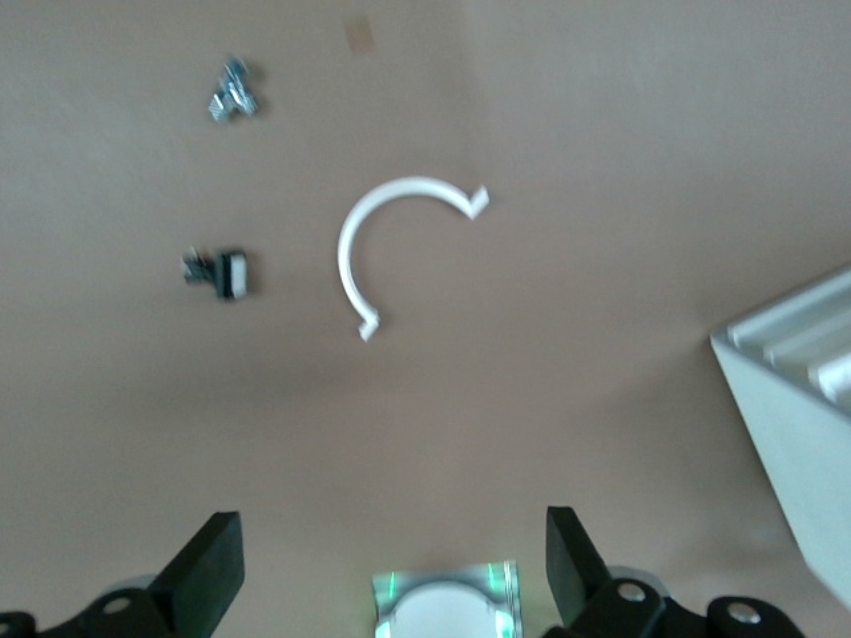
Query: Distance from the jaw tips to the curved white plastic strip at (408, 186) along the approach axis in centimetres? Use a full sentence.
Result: Measured along the approach axis, the fingertips are short of the curved white plastic strip at (408, 186) by 37.0 cm.
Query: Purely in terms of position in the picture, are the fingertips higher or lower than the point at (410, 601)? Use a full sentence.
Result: The fingertips are higher in the picture.
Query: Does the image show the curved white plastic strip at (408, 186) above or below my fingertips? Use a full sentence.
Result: The curved white plastic strip at (408, 186) appears above the fingertips in the image.
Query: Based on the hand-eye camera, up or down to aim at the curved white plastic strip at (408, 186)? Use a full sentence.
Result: In the camera picture, the vertical way to aim at the curved white plastic strip at (408, 186) is up.
